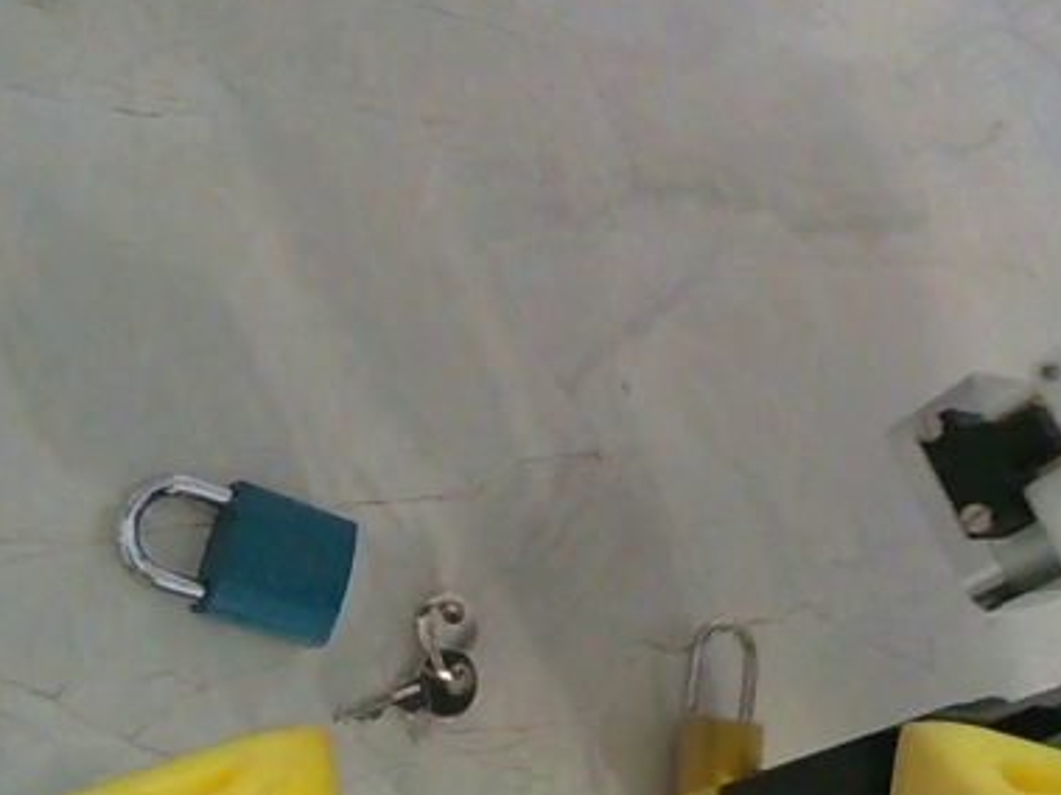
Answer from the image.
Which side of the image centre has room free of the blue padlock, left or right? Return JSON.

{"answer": "right"}

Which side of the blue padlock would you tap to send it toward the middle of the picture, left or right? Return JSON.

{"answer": "left"}

